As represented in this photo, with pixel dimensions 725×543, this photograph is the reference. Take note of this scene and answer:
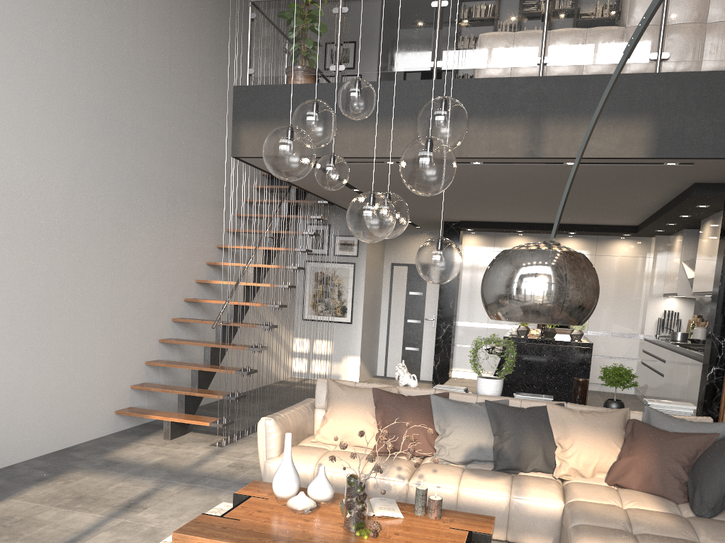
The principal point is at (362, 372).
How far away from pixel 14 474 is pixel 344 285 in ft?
20.6

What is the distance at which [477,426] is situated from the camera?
4378 millimetres

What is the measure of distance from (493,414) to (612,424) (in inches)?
31.5

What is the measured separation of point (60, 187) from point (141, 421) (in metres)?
2.49

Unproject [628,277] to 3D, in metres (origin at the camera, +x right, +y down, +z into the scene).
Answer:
(3.89, -1.39, 9.06)

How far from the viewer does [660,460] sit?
3.87m

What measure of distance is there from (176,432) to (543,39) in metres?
4.68

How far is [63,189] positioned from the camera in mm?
5194

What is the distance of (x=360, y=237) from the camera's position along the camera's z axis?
9.64 ft

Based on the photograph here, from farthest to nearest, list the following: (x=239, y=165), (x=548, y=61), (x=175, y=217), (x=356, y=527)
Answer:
(x=239, y=165) > (x=175, y=217) > (x=548, y=61) > (x=356, y=527)

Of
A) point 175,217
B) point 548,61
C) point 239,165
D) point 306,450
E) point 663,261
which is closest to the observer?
point 306,450

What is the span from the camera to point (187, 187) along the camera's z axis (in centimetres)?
698

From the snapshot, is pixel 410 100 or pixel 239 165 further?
pixel 239 165

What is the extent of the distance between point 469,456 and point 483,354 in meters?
5.63

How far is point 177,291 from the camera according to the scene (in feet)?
22.9

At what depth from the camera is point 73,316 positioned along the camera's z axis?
544 cm

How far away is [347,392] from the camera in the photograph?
15.6 feet

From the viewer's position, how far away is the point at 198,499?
4.42m

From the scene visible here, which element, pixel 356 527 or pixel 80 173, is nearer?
pixel 356 527

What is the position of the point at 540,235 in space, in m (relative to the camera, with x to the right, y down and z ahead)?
(2.68, -2.06, 9.33)

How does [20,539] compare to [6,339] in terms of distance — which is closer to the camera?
[20,539]

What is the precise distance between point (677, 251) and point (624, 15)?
13.6 ft

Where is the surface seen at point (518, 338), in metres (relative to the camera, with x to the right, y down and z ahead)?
(1.64, -0.36, 6.52)
